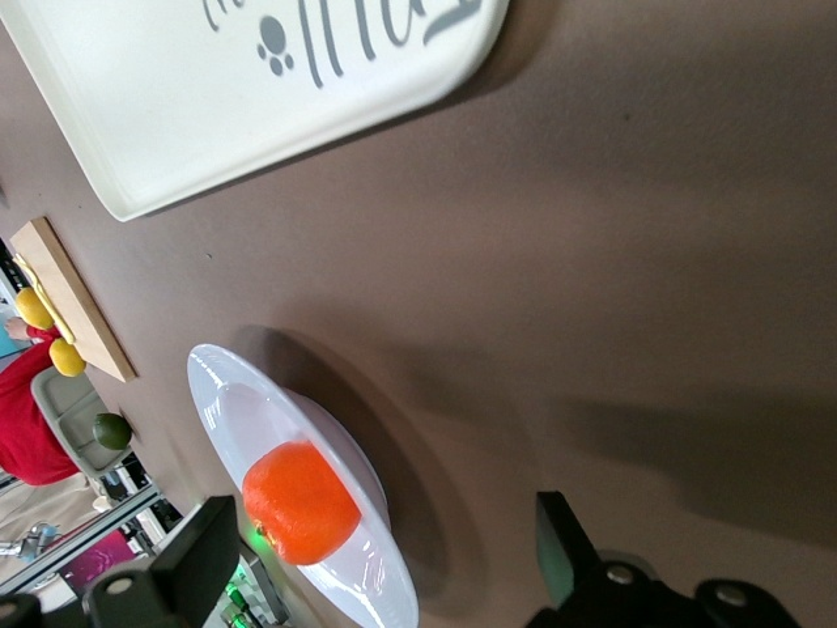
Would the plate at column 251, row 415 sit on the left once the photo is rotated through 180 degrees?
no
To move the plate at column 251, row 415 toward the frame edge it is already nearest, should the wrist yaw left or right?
right
